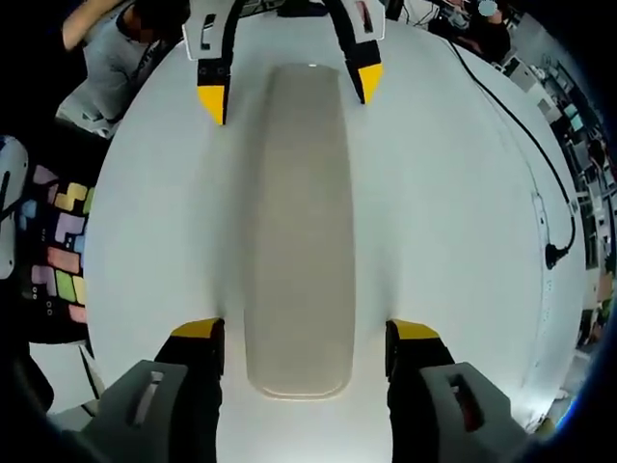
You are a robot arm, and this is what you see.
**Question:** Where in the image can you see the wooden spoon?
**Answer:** I can't answer that: there isn't a wooden spoon in the photo.

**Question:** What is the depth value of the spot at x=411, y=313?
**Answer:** Along the camera's viewing axis, the spot at x=411, y=313 is 11.6 centimeters out.

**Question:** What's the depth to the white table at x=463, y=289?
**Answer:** The distance from the camera to the white table at x=463, y=289 comes out to 11.8 centimeters.

